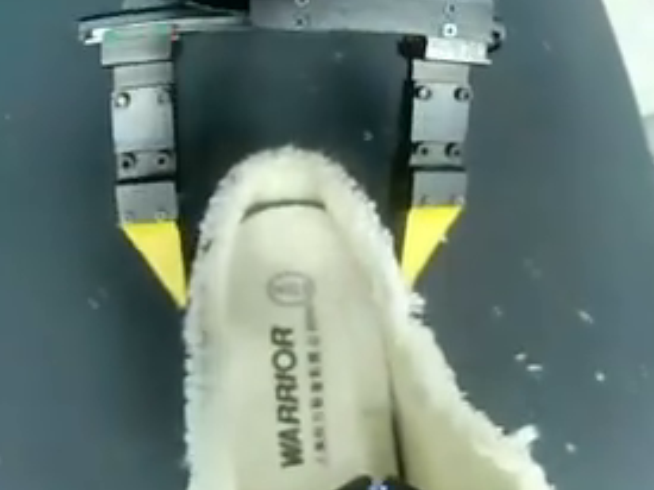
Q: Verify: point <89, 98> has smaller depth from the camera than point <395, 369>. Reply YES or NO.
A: NO
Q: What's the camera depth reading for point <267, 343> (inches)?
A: 7.0
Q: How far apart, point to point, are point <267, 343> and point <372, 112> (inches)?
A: 4.5
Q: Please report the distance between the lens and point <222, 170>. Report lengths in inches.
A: 8.3
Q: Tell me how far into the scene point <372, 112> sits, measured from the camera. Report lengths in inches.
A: 8.9
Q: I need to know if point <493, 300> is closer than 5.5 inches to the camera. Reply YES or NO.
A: NO
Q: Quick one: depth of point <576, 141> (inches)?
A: 9.5
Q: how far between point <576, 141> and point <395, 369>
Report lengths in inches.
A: 6.7
